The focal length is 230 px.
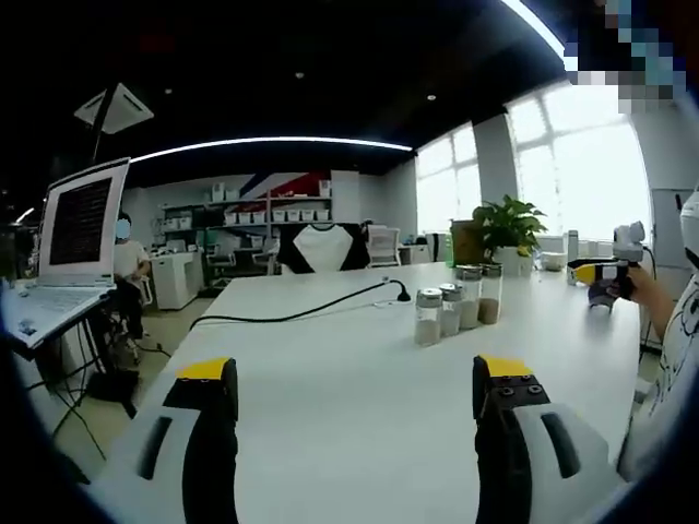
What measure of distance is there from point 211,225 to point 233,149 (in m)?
2.021

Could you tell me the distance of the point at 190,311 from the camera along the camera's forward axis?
7.984ft

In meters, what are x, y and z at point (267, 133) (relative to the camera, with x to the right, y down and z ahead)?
(-1.633, -2.300, 3.545)

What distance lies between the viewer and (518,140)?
6.751 feet

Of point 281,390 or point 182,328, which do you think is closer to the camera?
point 281,390

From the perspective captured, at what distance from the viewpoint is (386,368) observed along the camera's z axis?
29.8cm

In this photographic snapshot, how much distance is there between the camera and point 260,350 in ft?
1.119

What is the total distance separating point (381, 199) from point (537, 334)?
18.965ft

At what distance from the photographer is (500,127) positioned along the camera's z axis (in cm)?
221.5

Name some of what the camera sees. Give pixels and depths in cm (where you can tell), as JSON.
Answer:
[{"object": "broad white table", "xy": [327, 382], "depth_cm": 26.4}, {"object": "curved strip light", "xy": [274, 139]}, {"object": "potted plant", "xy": [508, 231], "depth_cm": 87.3}, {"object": "laptop", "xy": [66, 234]}, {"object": "black cable", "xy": [288, 318]}]

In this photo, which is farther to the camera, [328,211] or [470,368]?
[328,211]

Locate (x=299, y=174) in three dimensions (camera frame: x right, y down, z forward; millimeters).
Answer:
(-1364, -2062, 5219)

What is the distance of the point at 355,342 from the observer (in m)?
0.385

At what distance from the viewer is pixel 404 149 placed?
4094 mm

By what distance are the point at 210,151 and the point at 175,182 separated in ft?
4.604

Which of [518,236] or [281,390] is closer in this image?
[281,390]

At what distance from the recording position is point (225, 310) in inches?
21.00

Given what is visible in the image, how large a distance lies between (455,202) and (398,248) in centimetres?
129.8
